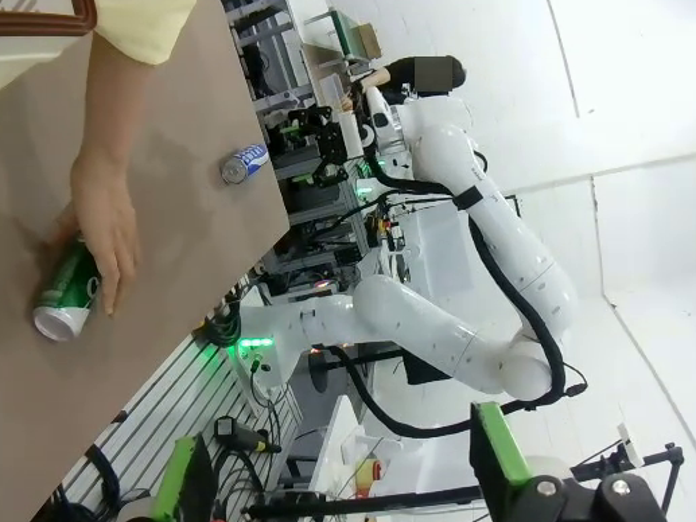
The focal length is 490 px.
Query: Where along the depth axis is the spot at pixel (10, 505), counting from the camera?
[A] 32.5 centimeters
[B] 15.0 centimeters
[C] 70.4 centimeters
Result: A
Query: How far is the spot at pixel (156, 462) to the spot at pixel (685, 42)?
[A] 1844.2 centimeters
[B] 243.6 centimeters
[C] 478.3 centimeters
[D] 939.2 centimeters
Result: C
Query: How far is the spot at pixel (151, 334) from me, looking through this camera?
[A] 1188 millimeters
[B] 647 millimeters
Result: B
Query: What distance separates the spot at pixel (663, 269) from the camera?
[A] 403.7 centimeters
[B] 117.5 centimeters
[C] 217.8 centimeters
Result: A
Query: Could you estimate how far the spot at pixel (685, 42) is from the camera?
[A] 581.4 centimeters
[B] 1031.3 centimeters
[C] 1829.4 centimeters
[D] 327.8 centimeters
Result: D
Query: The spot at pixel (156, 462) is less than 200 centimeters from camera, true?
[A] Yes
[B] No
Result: A
